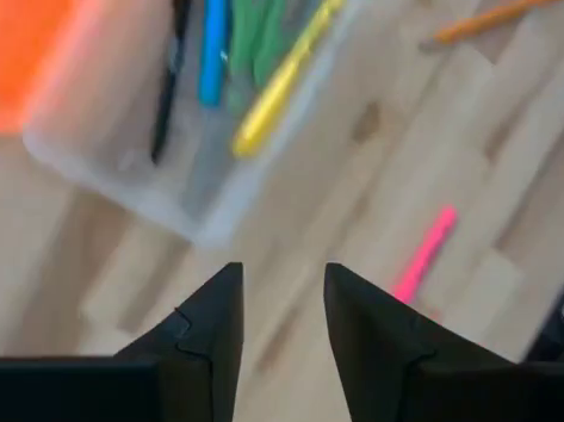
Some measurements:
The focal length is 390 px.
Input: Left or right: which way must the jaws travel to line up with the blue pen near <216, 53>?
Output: Left
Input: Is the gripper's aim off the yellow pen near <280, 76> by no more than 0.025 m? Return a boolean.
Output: False
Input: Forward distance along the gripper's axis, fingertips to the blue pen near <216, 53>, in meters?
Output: About 0.173 m
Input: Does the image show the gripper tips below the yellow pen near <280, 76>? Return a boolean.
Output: True
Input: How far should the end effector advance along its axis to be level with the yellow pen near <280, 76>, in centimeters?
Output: About 18.4 cm
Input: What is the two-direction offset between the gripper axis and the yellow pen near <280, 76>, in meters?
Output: 0.007 m right; 0.055 m up
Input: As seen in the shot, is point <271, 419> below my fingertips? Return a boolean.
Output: True
